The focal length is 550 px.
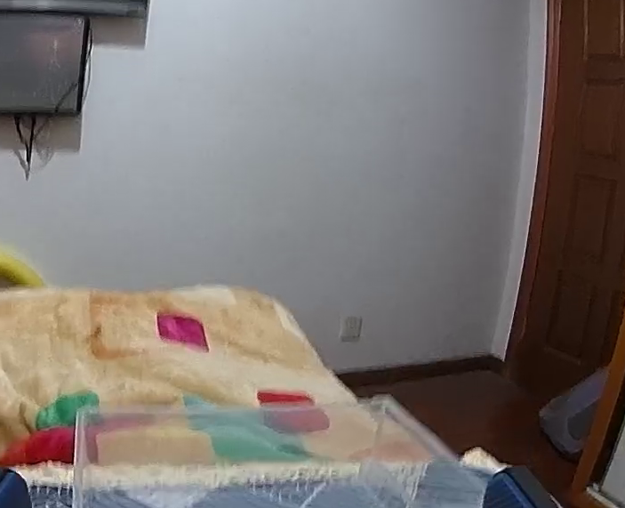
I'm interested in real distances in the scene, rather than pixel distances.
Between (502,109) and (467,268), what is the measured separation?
72.4cm

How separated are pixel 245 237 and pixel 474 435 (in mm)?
1082

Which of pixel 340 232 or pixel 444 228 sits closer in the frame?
pixel 340 232

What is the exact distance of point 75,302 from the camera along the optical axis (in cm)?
85.4

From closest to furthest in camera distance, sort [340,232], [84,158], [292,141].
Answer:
[84,158], [292,141], [340,232]

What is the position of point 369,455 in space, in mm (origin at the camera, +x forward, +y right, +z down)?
(461, 53, 177)

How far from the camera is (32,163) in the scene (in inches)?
55.67

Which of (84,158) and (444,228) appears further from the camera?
(444,228)

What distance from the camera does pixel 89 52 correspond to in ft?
4.674

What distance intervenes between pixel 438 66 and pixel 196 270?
1.230 m

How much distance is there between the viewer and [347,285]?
2040 millimetres

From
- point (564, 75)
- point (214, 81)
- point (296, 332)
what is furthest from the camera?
point (564, 75)

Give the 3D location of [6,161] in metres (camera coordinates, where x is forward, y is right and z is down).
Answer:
(1.375, -0.860, -0.286)

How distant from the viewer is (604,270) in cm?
198.4

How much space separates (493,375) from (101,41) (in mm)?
2149

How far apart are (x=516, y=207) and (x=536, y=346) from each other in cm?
63.8

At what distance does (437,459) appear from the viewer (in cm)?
36.8

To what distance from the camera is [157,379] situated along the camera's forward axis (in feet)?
2.366

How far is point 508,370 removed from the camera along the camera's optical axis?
243.7 centimetres

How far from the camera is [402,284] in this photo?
2173 mm

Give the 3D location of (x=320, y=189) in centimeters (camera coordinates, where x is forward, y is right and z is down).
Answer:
(190.1, 2.9, -22.3)

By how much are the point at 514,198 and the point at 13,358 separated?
2.234 meters
